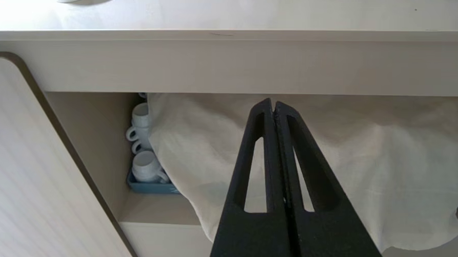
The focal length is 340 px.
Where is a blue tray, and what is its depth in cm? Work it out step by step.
Pixel: (144, 187)
Edges: (126, 179), (174, 194)
Size in the image = √((174 − 126)² + (194 − 179)²) = 50 px
True size ≈ 12.5 cm
Depth = focal length × true size / size in the image = 340 × 12.5 / 50 = 85.0 cm
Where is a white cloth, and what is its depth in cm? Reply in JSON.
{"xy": [391, 140], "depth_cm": 69.1}
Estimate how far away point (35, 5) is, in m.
0.509
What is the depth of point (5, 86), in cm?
51.4
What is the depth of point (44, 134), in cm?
58.1
